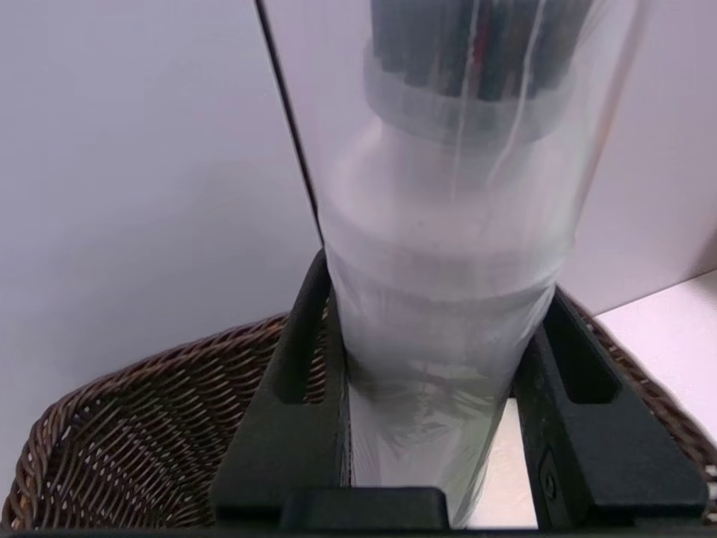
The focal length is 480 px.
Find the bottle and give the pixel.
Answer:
[443, 225]

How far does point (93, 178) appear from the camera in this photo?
227mm

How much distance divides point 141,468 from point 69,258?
137 mm

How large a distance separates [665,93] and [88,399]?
0.388 meters

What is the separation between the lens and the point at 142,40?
8.03 inches

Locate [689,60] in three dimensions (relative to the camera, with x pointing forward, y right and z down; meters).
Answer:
(0.284, 0.203, -0.128)

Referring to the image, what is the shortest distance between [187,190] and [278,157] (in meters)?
0.048

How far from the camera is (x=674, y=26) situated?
0.879 feet

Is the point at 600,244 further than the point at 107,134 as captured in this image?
Yes

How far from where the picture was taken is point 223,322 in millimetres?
290

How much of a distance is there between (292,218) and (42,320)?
0.460 ft

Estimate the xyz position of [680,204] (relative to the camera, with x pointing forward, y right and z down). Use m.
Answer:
(0.349, 0.242, -0.048)

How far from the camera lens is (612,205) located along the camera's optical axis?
1.083 ft

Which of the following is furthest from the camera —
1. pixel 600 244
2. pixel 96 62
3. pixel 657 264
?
pixel 657 264

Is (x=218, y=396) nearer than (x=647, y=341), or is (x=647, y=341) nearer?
(x=218, y=396)

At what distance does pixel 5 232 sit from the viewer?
0.751 ft

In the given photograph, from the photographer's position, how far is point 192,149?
0.763 feet

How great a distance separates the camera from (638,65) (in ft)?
0.901
